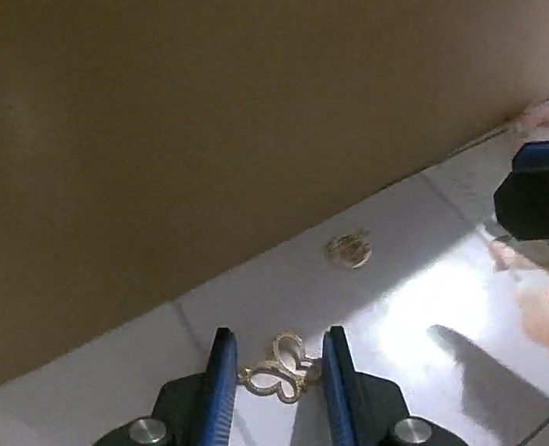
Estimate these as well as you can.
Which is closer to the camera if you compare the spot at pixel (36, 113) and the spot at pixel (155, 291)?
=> The spot at pixel (36, 113) is nearer the lens.
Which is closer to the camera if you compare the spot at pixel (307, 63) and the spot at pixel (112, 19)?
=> The spot at pixel (112, 19) is nearer the lens.
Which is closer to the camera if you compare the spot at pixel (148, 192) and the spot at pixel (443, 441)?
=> The spot at pixel (443, 441) is nearer the lens.
